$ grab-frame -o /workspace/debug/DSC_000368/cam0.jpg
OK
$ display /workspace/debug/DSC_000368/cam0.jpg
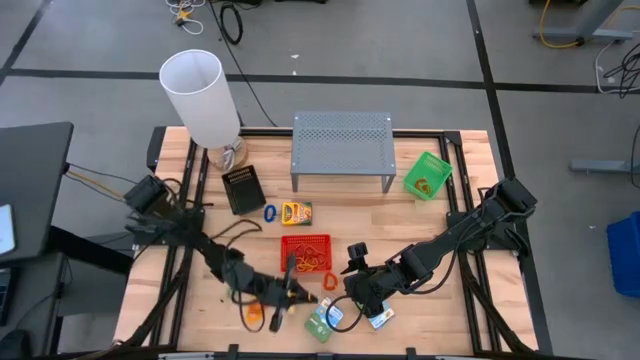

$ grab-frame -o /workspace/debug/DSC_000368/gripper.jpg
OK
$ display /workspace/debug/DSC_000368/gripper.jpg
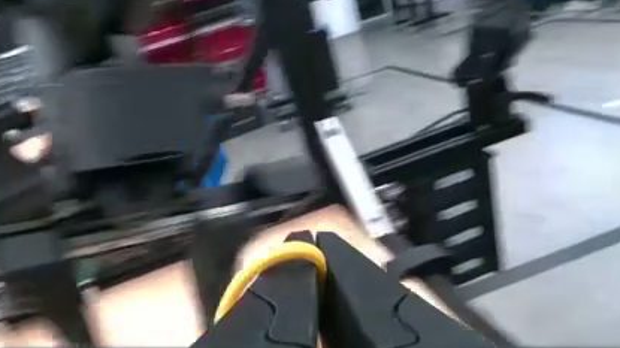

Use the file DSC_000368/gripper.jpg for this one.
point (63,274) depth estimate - 0.6 ft
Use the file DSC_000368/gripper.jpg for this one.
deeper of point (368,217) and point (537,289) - point (537,289)
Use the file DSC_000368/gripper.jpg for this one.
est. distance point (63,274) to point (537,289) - 5.6 ft
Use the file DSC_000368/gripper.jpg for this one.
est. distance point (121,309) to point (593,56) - 13.5 ft
